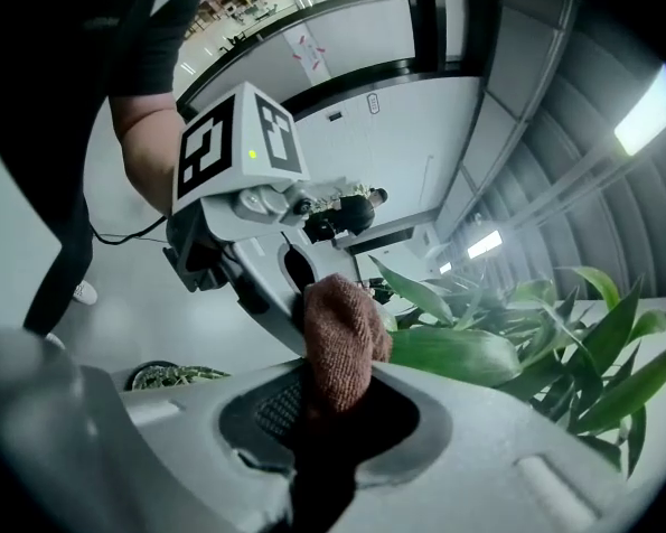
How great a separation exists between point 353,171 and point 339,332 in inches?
113.59

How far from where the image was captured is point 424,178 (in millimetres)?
2819

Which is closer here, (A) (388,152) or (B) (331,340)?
(B) (331,340)

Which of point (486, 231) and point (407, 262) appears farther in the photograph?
point (407, 262)

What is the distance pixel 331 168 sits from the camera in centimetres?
235.5

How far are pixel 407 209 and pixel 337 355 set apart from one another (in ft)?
14.95

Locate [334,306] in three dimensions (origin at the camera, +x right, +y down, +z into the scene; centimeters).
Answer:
(0.1, 2.2, 8.9)

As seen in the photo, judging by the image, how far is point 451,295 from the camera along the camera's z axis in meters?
0.30

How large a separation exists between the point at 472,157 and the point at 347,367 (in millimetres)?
2951

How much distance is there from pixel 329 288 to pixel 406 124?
2.63 meters

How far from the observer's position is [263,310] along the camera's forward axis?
0.325ft

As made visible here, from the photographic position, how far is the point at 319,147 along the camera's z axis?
1.94 meters

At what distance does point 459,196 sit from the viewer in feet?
8.12

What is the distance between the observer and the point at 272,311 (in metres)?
0.10

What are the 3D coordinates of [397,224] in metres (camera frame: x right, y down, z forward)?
(1.823, -1.198, 4.498)

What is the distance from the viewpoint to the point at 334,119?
1.58 m

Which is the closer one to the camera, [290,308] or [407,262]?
[290,308]

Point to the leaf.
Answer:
(457,354)
